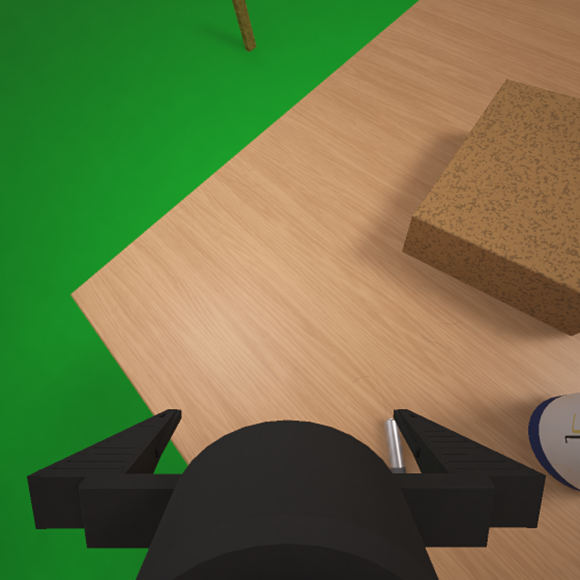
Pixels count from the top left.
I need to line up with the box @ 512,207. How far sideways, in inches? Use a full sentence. I need to move sideways to line up with the box @ 512,207, and the move is 6 in right.
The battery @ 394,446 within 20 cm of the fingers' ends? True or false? True.
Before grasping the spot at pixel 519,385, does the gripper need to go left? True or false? False.
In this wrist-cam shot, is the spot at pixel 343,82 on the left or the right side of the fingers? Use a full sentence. Relative to the gripper, the spot at pixel 343,82 is on the right.
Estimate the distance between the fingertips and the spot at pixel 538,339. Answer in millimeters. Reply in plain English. Straight-line range from the fingertips to the spot at pixel 538,339: 214 mm.
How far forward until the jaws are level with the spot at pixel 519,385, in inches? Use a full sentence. The remaining forward travel before the fingers are even with the spot at pixel 519,385 is 3 in.
